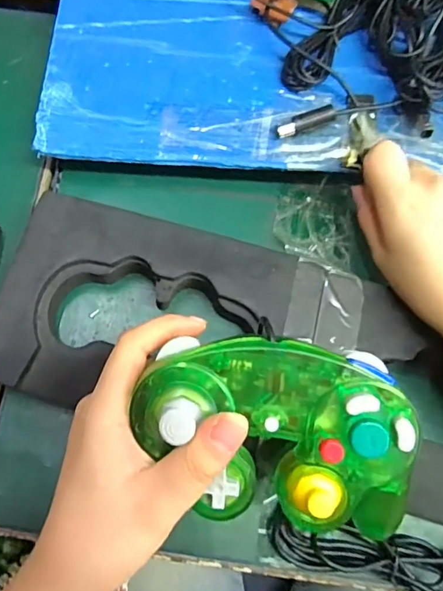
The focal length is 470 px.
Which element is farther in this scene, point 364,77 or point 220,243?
point 364,77

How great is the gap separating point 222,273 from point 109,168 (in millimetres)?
129

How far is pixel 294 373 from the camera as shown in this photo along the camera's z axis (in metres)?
0.231

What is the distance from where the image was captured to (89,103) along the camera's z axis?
12.72 inches

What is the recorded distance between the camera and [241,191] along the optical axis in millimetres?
359

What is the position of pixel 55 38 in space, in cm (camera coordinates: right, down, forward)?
(-13.0, -20.1, 33.3)

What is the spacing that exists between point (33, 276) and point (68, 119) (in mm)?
119

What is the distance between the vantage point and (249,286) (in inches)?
11.87

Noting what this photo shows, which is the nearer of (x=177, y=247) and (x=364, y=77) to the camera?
(x=177, y=247)

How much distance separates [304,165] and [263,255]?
75mm

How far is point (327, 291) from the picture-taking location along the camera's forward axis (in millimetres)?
309

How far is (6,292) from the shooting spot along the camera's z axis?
0.285 metres

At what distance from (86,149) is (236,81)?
0.125 meters

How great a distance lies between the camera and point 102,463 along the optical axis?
219 mm

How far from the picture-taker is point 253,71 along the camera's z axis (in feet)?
1.128

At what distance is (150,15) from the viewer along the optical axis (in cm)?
34.8

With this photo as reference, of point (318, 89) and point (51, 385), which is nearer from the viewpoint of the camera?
point (51, 385)

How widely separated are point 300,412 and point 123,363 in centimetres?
8.7

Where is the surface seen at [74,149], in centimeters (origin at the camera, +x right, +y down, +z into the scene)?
(-10.5, -10.4, 31.5)

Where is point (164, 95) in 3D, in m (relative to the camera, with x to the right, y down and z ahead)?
(-0.042, -0.150, 0.330)

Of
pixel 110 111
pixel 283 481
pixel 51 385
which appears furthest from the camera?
pixel 110 111

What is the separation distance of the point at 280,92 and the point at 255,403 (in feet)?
0.760

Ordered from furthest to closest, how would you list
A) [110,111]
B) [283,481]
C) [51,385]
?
[110,111]
[51,385]
[283,481]
